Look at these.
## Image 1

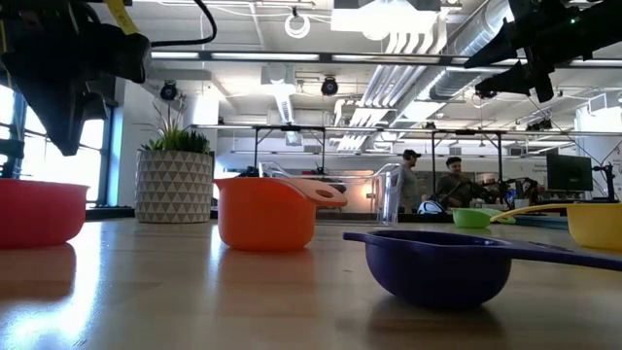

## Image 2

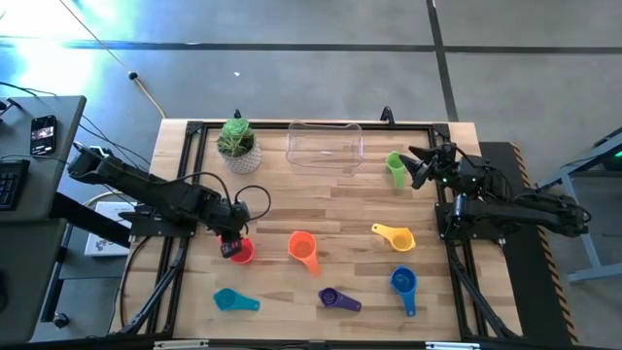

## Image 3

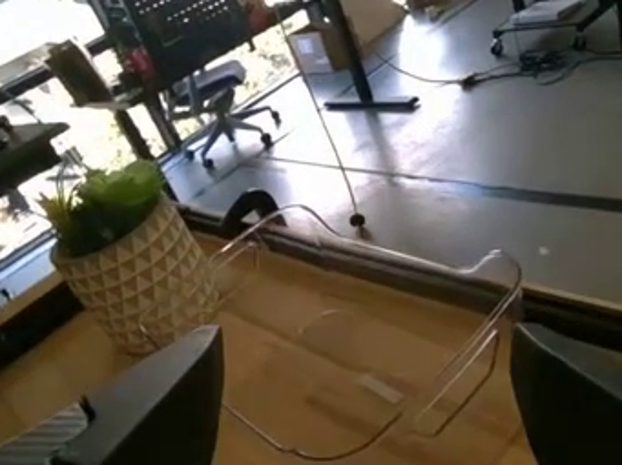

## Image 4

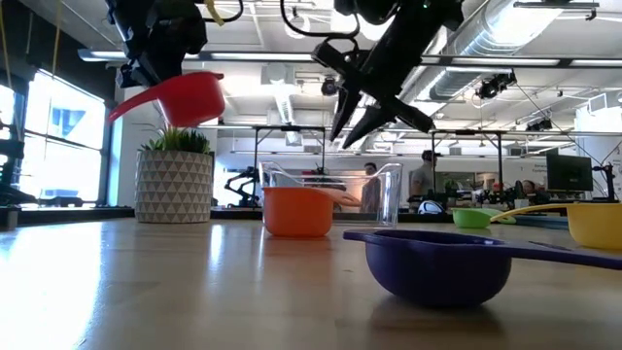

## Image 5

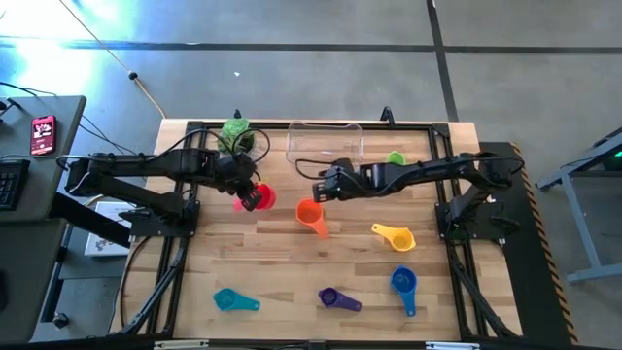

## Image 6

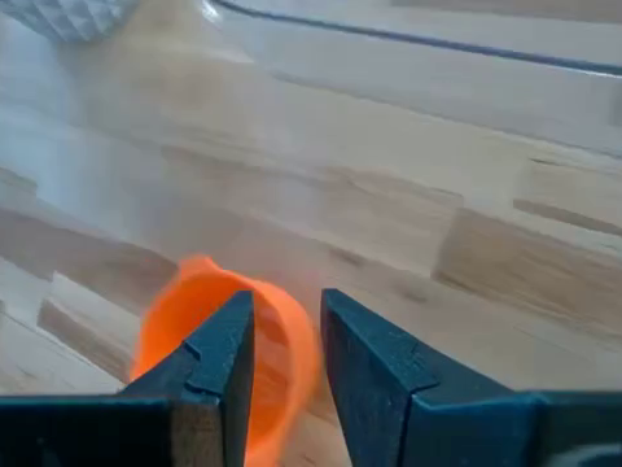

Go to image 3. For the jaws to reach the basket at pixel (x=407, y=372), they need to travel 5.8 centimeters right, 19.3 centimeters down and 29.5 centimeters forward.
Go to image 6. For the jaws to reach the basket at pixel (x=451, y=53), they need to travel 9.3 centimeters right, 6.8 centimeters up and 13.9 centimeters forward.
